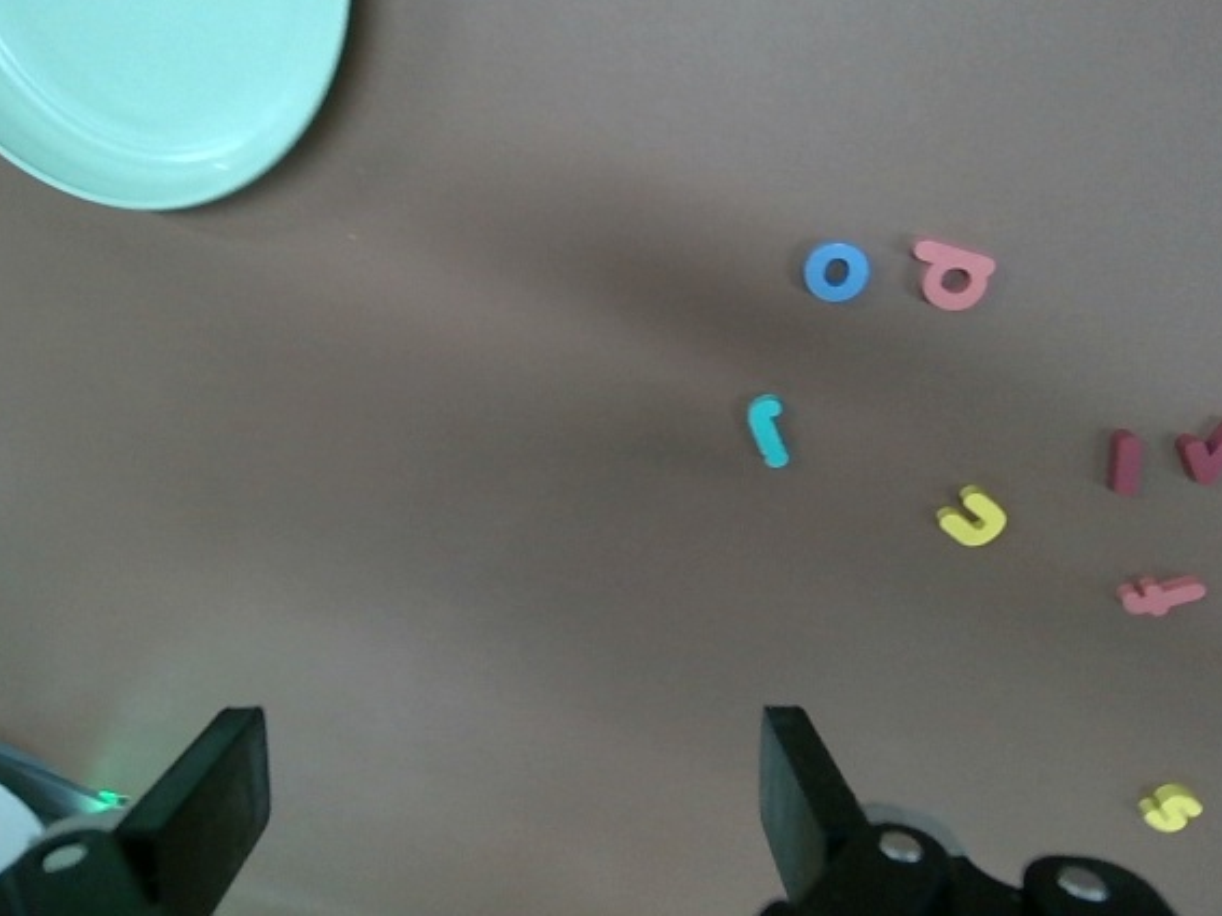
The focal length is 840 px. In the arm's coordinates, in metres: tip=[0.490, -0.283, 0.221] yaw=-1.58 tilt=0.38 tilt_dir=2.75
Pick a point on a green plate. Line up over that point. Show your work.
Green plate: pixel (121, 20)
Where the gripper would land: (617, 332)
Gap right in the picture ≈ -0.203 m
Gap up in the picture ≈ 0.130 m
Picture right, in the arm's axes = (cos(yaw), sin(yaw)) = (cos(-1.58), sin(-1.58)) = (-0.009, -1.000)
Picture up, in the arm's axes = (-sin(yaw), cos(yaw)) = (1.000, -0.009)
Move = gap right · picture right + gap up · picture up = -0.203 · (-0.009, -1.000) + 0.130 · (1.000, -0.009) = (0.132, 0.202) m
New position = tip + move = (0.490, -0.283) + (0.132, 0.202) = (0.622, -0.081) m
Length of the move = √(0.132² + 0.202²) = 0.241 m
Lined up before the move (within 0.02 m)? 0.241 ≥ 0.02, so no
